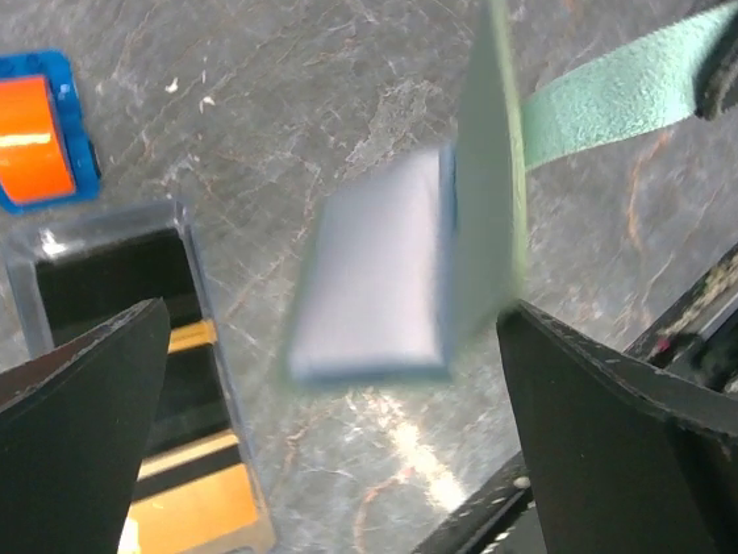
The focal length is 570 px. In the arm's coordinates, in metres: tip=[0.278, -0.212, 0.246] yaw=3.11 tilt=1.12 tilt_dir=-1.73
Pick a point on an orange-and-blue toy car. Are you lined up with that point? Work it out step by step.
Orange-and-blue toy car: pixel (30, 140)
Going straight down, the gripper lands at: (246, 344)
Offset right in the image ≈ -0.118 m
Offset up in the image ≈ 0.095 m
Image right, in the arm's axes = (cos(yaw), sin(yaw)) = (cos(3.11), sin(3.11)) = (-1.000, 0.032)
Image up, in the arm's axes = (-sin(yaw), cos(yaw)) = (-0.032, -1.000)
Move = offset right × image right + offset up × image up = -0.118 × (-1.000, 0.032) + 0.095 × (-0.032, -1.000) = (0.115, -0.099) m
Goal = tip + move = (0.278, -0.212) + (0.115, -0.099) = (0.393, -0.311) m
Distance to move = √(0.115² + (-0.099)²) = 0.152 m
Lined up (within 0.02 m)? 0.152 ≥ 0.02, so no
